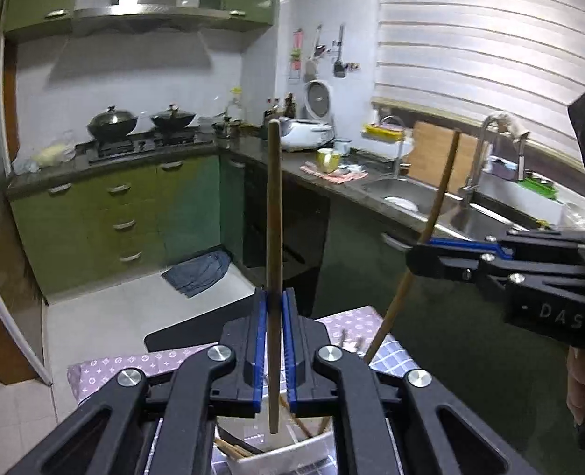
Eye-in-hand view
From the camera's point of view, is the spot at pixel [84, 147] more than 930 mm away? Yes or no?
yes
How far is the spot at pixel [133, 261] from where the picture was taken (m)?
1.587 m
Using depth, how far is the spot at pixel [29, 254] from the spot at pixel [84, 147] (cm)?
79.6 cm
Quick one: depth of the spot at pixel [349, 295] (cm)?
114.4 cm
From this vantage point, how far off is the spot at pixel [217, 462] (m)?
0.296 m
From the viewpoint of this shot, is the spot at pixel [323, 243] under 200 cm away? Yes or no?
yes
